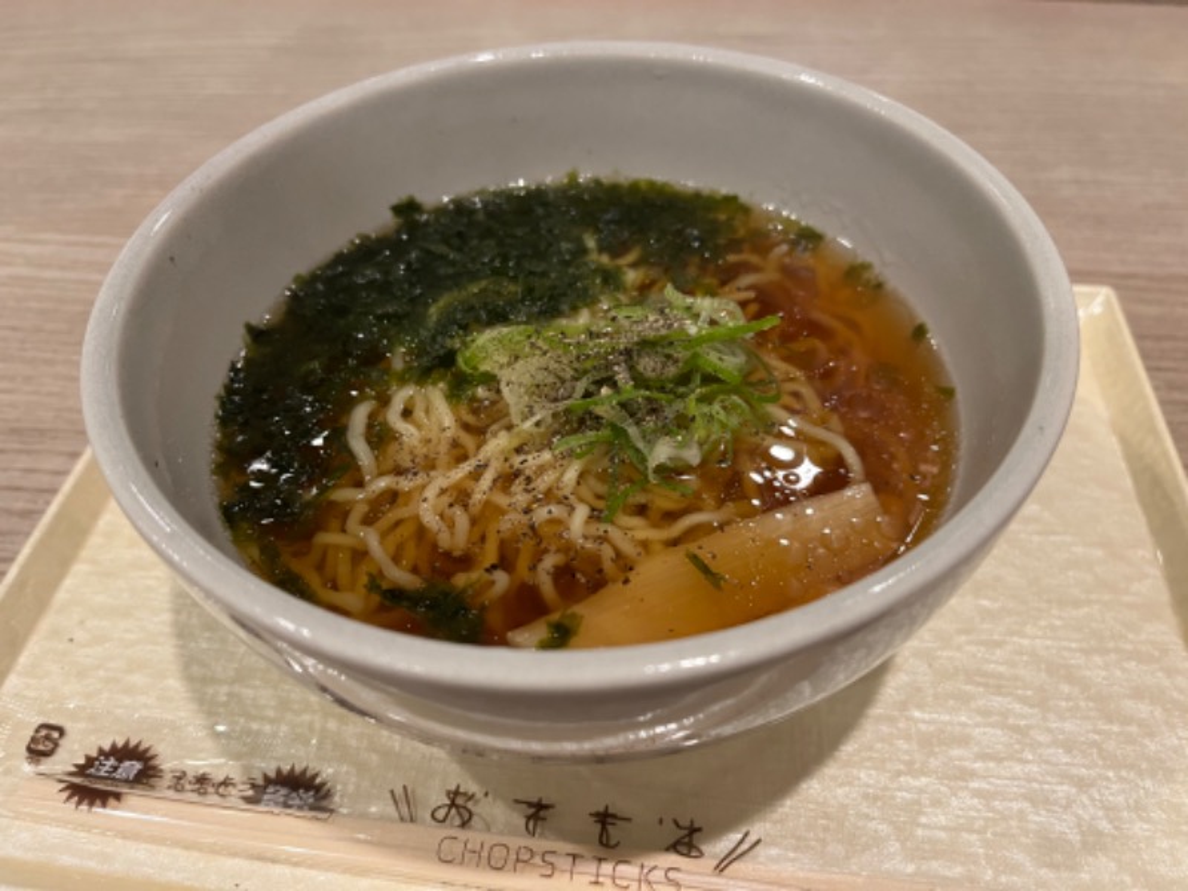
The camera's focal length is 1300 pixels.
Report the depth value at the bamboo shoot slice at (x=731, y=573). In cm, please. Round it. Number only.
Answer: 19
